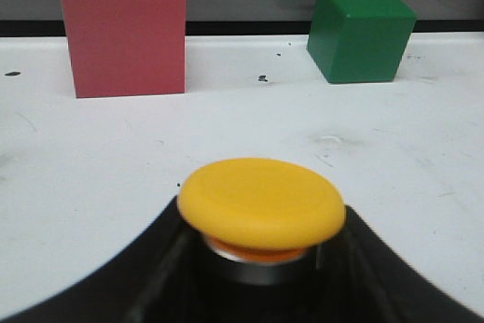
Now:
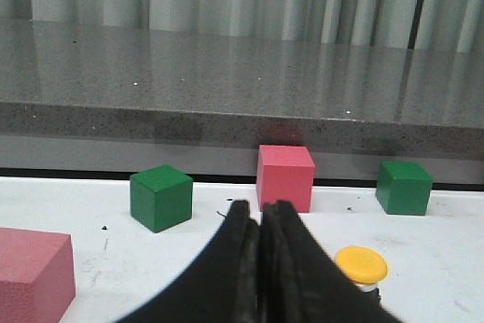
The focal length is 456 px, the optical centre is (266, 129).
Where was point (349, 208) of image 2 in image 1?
[262, 77]
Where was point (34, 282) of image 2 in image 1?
out of view
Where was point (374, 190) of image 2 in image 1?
[305, 40]
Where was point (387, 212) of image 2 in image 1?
[330, 80]
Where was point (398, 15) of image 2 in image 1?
out of view
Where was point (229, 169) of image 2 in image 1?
[19, 7]
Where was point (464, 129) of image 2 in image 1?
out of view
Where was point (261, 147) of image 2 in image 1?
out of view
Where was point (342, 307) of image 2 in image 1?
on the gripper
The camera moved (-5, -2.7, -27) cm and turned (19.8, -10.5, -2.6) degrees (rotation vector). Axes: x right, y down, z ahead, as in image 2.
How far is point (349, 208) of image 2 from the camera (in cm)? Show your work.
Same point in image 1: (262, 77)
Lens distortion: small
Corrected for the turn = (262, 77) rotated by (-19.8, 10.5, 2.6) degrees = (347, 239)
Disparity in y = 239 − 208 = 31 px
Pixels from centre = 239 − 129 = 110 px
Depth = (focal length × move down − pixels from centre × move ahead) / disparity = (456 × (-2.7) − 110 × (-27)) / 31 = (-1231.2 − (-2970)) / 31 = 1738.8 / 31 = 56.1 cm
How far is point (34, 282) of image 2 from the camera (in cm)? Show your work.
Same point in image 1: out of view, so can't triangulate
Depth by eye ≈ 30.9 cm
